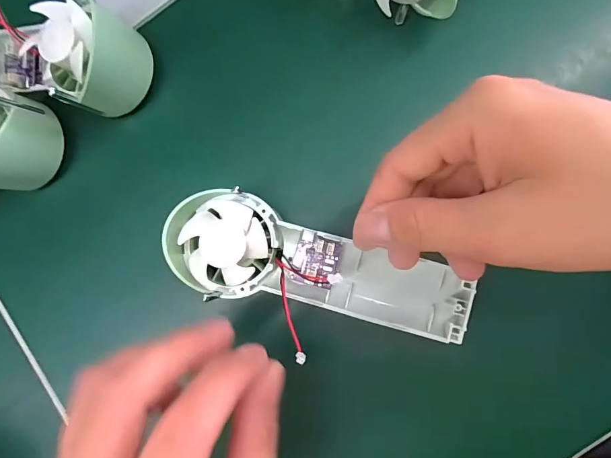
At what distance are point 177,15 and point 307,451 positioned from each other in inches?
12.50

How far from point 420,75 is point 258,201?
0.146m

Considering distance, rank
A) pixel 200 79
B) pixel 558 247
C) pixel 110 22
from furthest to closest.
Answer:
1. pixel 200 79
2. pixel 110 22
3. pixel 558 247

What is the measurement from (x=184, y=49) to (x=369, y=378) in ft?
0.909

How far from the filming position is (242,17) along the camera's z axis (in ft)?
0.877

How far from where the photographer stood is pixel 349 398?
0.952 feet

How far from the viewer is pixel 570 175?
0.117 m

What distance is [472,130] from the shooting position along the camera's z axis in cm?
13.4

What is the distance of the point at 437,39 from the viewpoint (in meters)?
0.254

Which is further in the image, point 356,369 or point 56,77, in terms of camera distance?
point 356,369

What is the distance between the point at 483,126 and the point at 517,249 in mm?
43

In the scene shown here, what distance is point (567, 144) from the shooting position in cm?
11.7

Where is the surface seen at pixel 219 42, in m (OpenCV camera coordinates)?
(-0.061, -0.133, 0.271)

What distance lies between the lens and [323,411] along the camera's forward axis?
285mm

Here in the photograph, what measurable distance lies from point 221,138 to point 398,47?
0.475 feet

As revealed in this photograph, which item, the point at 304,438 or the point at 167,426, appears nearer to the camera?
the point at 167,426

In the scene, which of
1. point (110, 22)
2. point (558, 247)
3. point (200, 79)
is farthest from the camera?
point (200, 79)

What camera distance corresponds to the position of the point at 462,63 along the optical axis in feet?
0.859

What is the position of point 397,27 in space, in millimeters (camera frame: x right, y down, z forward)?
(61, -135, 255)

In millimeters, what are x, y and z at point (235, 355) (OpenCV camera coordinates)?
(-28, 50, 153)

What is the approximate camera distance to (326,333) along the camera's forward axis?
29.8 cm

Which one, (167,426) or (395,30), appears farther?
(395,30)

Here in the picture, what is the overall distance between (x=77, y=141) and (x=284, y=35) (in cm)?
16.2
